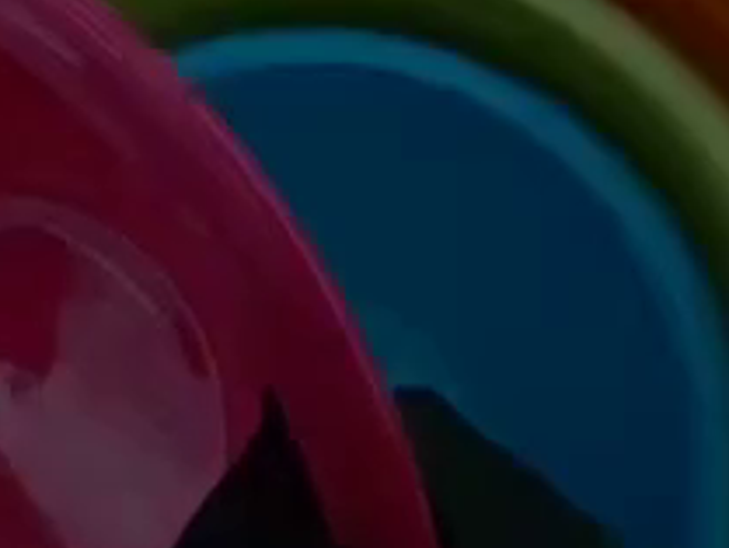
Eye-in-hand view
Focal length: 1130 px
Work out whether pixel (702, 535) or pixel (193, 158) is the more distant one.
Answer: pixel (702, 535)
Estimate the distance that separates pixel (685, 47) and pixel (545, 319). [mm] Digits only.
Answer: 51
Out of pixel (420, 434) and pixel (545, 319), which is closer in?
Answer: pixel (420, 434)
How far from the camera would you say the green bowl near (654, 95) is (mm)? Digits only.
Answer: 187
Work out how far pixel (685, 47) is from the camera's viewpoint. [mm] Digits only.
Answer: 193
